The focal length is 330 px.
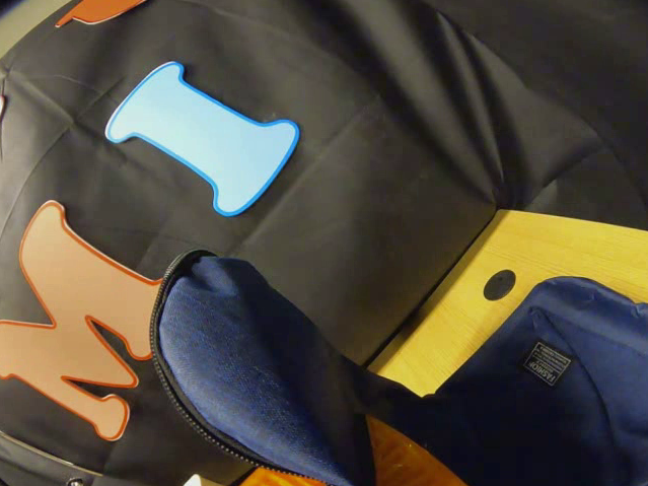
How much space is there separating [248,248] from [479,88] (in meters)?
0.471

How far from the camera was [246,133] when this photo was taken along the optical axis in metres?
0.432

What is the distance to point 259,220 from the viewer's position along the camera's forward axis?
0.444m

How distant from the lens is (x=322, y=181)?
1.487 ft

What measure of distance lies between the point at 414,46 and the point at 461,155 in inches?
9.23

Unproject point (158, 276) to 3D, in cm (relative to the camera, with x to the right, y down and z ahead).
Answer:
(-23.8, 4.7, 41.9)

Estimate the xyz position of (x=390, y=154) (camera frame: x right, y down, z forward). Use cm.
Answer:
(9.8, -15.4, 46.7)

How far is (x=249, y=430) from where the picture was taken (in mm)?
81

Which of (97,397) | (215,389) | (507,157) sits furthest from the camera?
(507,157)

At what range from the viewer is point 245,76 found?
42.9 centimetres

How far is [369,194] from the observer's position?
46.8 cm

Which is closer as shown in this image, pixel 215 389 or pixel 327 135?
pixel 215 389

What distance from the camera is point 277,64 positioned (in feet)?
1.419

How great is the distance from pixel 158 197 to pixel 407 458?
1.499 ft

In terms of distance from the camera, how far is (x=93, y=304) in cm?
38.9

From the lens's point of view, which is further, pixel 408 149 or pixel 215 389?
pixel 408 149

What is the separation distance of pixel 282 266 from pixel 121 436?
46.7 cm
